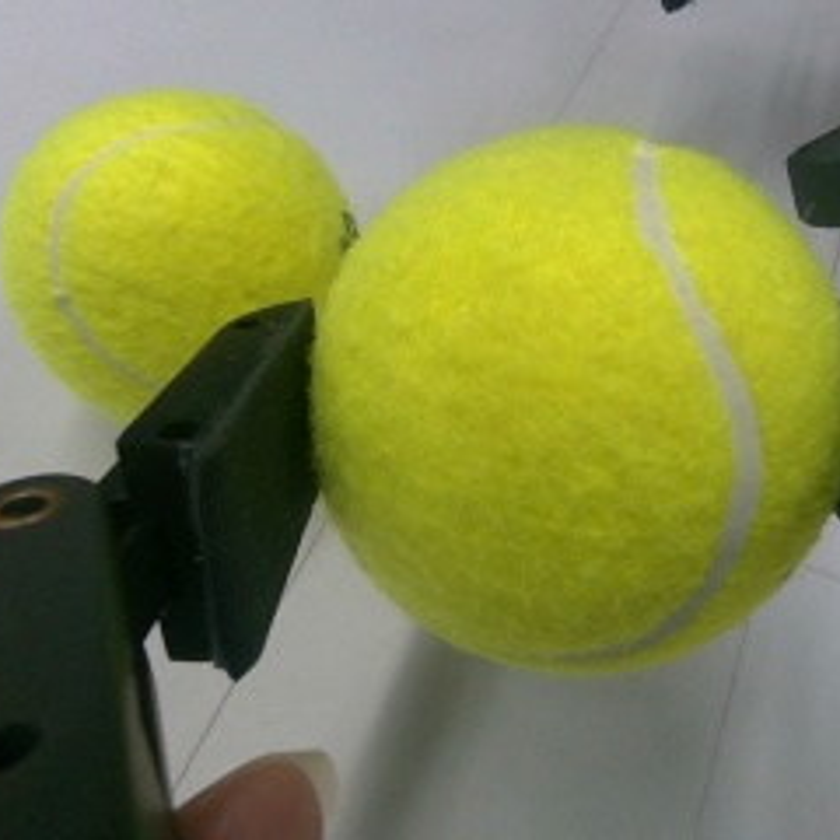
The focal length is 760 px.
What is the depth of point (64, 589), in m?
0.062
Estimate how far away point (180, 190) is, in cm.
12.3
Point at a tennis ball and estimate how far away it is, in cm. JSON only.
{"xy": [586, 383], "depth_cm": 7.6}
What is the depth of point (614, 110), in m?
0.243
